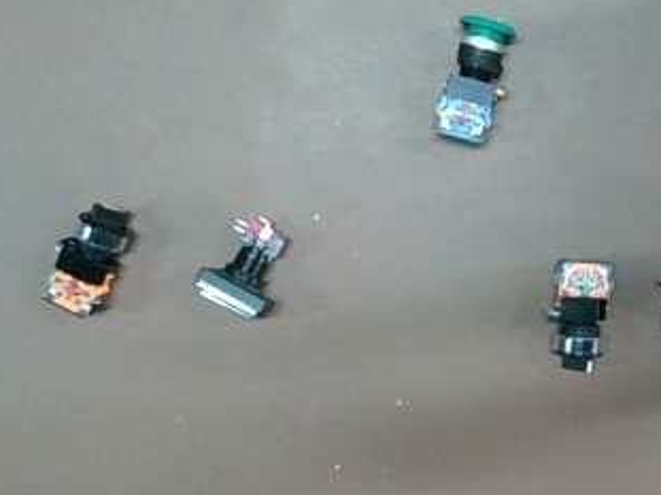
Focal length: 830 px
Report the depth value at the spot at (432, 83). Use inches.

About 22.5 in.

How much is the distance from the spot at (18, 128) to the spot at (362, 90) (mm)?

I'd say 245 mm.

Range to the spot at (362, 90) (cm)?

Depth: 57.9 cm.

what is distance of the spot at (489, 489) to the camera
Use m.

0.587 m or so.

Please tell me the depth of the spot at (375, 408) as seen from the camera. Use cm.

Maybe 59.5 cm.

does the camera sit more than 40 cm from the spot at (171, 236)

Yes

